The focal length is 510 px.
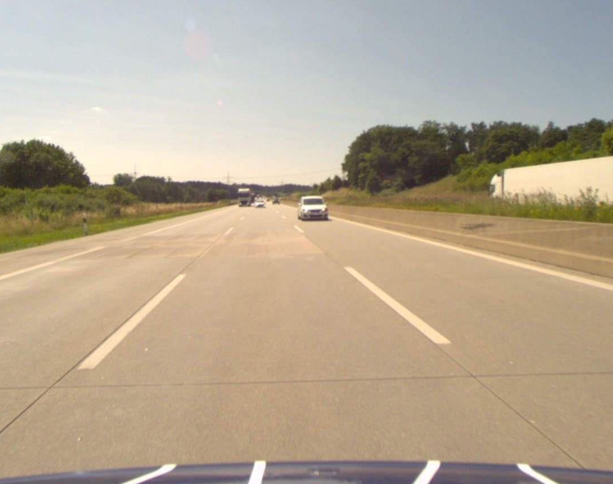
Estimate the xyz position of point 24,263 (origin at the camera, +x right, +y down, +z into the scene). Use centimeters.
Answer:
(-814, 62, 1400)

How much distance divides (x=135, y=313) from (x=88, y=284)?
3.30 m

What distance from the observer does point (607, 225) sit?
10.3m

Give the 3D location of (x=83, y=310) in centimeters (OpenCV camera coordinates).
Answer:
(-356, 107, 786)

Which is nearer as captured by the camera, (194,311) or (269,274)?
(194,311)

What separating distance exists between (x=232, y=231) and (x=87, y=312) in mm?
17794

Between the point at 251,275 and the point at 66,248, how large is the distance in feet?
35.8

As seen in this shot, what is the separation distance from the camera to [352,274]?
438 inches

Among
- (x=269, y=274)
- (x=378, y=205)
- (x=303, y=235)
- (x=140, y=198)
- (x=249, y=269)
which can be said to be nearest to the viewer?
(x=269, y=274)

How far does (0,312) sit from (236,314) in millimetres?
3768

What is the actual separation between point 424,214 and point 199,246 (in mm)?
8620

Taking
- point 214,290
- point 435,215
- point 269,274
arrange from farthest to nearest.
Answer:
point 435,215
point 269,274
point 214,290

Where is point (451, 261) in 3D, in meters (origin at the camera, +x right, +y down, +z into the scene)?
(3.35, 0.43, 12.70)

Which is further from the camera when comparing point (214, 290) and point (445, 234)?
point (445, 234)

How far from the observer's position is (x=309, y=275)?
36.1 ft

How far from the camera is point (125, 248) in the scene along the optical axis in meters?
17.8

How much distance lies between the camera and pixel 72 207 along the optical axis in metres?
41.6

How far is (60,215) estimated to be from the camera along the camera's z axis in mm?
36050

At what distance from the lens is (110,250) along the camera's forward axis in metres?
17.5

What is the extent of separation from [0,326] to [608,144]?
59475 mm

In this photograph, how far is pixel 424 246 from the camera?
1619 cm

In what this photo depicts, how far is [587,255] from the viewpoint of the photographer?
33.6ft

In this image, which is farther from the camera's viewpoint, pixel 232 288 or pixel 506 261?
pixel 506 261
